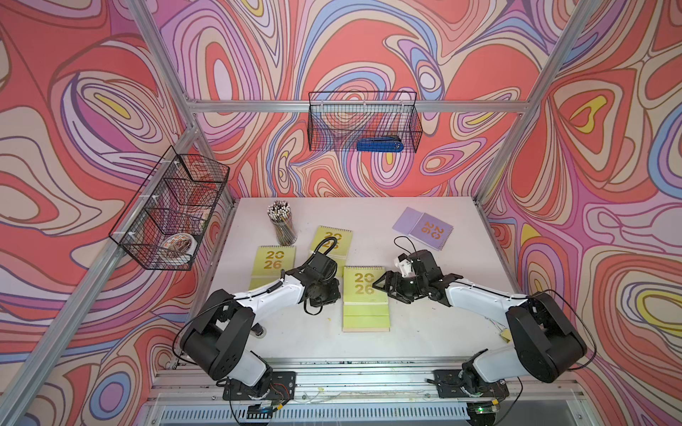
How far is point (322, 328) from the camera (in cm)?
85.4
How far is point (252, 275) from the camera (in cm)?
97.4
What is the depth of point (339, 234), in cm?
109.1
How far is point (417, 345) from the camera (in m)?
0.843
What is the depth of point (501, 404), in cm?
71.6
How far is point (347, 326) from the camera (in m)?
0.834
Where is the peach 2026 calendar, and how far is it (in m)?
(346, 329), 0.849 m
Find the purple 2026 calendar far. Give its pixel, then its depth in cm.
(423, 227), 110.8 cm
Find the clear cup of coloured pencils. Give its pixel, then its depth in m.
(280, 212), 0.927 m
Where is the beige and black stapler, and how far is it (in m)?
(256, 330), 0.807 m
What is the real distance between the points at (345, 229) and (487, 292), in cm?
63.5
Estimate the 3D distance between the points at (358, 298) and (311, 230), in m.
0.375
